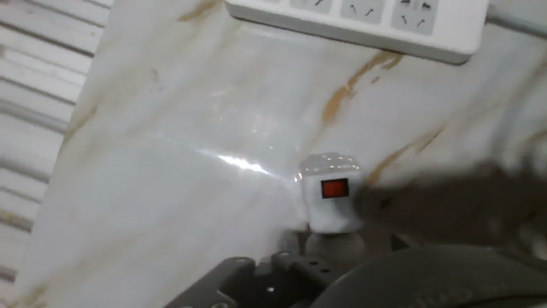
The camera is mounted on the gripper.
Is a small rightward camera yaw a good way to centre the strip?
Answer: Yes
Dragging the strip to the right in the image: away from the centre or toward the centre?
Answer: Away from the centre
